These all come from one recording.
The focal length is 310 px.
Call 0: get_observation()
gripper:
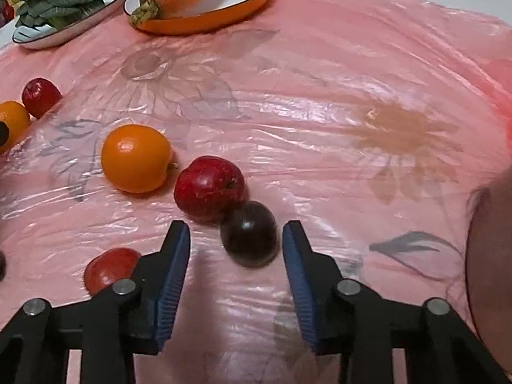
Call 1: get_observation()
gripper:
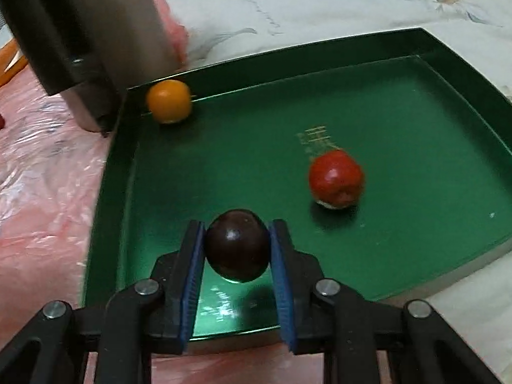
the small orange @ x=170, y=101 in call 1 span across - 1.5 inches
